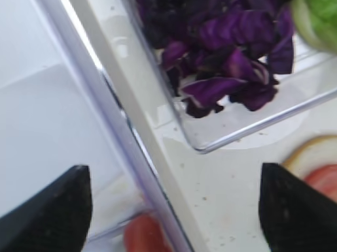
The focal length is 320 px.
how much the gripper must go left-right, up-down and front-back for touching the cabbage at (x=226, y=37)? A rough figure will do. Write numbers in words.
Right: one inch, up: two inches, forward: four inches.
